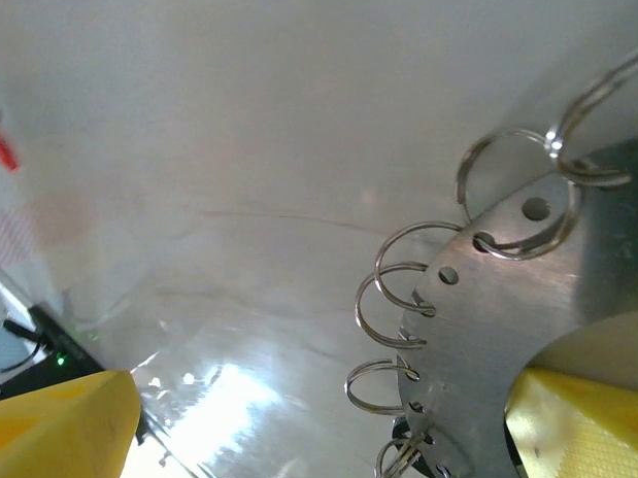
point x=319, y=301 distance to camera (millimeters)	125
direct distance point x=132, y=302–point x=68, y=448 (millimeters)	180
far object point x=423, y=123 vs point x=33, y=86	point x=33, y=86
